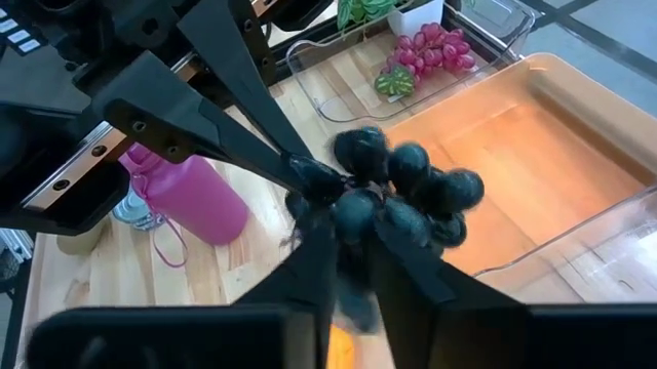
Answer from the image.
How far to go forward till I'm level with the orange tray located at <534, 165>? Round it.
10 in

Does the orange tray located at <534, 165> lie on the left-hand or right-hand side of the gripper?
Right

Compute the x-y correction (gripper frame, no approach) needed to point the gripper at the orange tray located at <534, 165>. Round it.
9 in to the right / 2 in down

